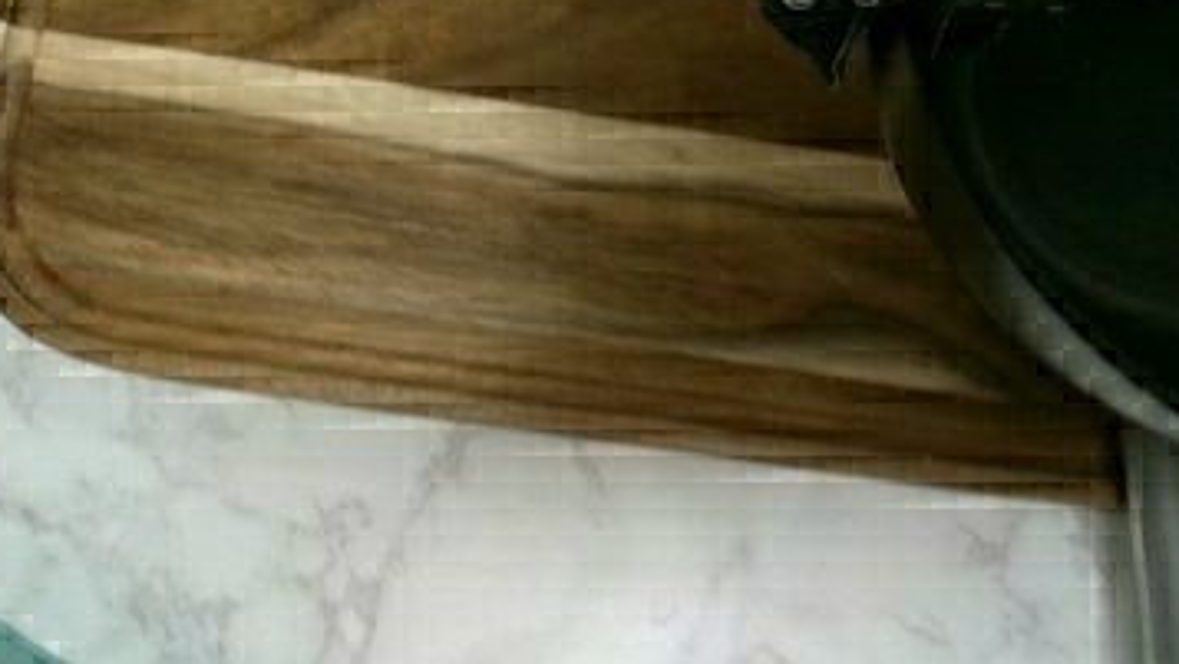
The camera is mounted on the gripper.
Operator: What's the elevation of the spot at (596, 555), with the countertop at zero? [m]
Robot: Its height is 0.000 m.
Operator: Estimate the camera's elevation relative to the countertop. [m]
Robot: The camera is at 0.287 m.
